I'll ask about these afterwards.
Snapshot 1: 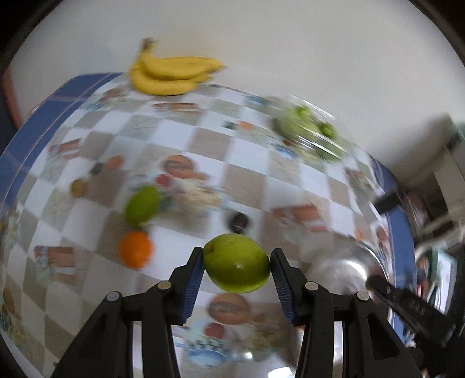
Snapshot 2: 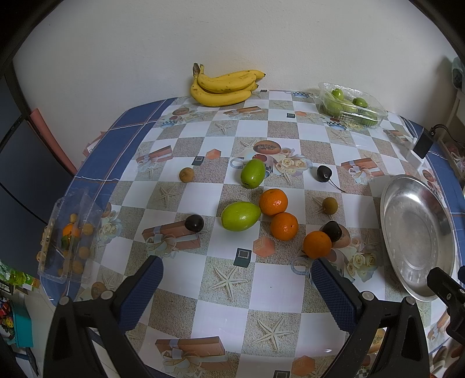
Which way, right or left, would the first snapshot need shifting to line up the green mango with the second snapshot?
right

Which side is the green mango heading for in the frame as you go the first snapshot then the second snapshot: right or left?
right

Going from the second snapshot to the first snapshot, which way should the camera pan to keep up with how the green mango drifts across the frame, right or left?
left

